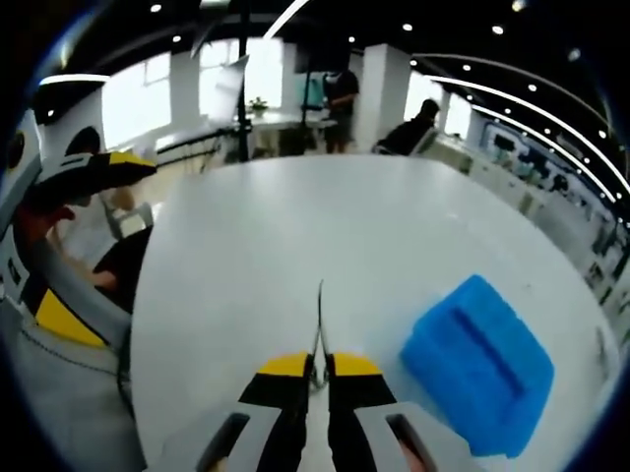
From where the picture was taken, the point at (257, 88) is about 3.065 metres away.
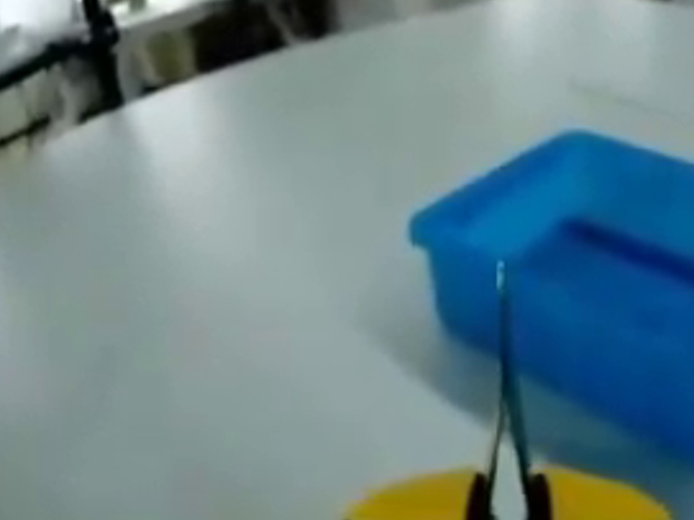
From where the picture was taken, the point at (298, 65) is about 0.687 metres away.
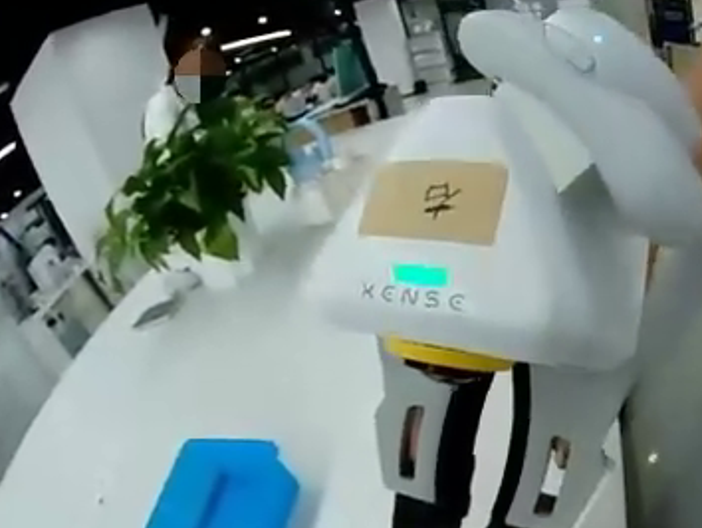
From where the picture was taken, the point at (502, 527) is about 0.110 metres away.
